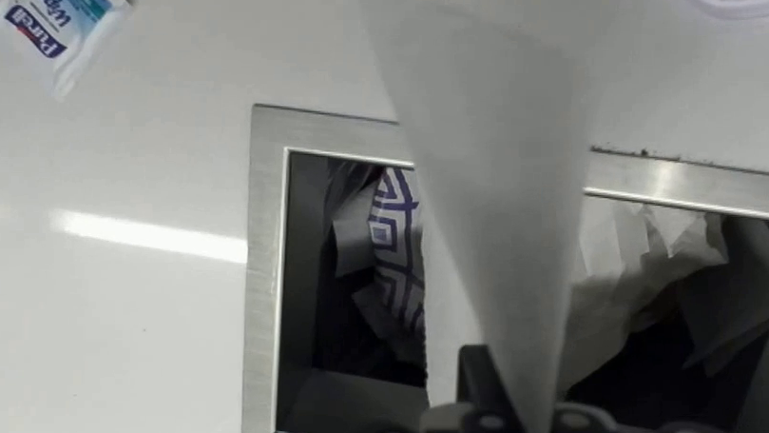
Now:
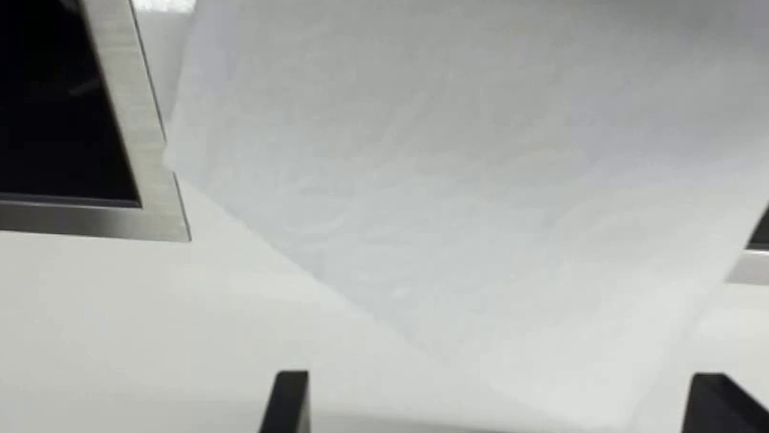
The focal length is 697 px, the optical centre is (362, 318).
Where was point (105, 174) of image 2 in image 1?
out of view
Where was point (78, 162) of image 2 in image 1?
out of view
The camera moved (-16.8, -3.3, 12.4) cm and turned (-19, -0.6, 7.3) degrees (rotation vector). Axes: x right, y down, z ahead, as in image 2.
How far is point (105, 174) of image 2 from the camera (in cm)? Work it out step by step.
In image 1: out of view, so can't triangulate
Estimated depth ≈ 26.7 cm
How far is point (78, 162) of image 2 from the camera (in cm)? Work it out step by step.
In image 1: out of view, so can't triangulate
Estimated depth ≈ 26.6 cm
